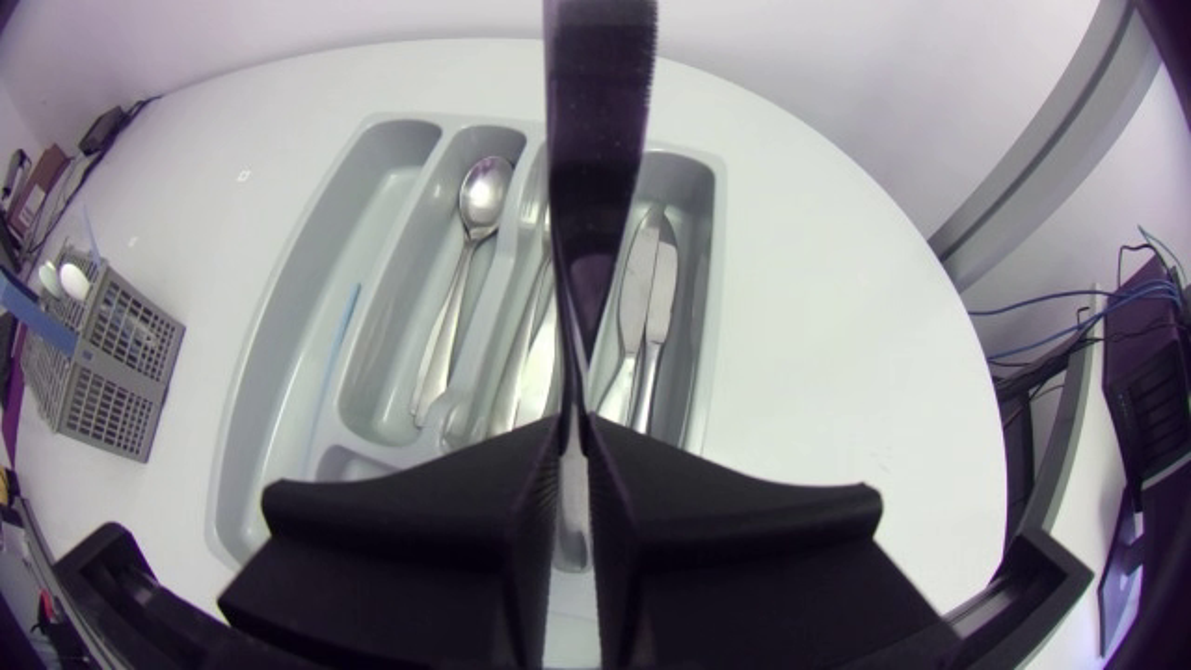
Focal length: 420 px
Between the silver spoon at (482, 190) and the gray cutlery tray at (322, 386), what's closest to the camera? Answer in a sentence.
Of the silver spoon at (482, 190) and the gray cutlery tray at (322, 386), the camera is closer to the gray cutlery tray.

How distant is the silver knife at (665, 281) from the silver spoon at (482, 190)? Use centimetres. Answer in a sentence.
The vector from the silver spoon at (482, 190) to the silver knife at (665, 281) has a length of 14.6 cm.

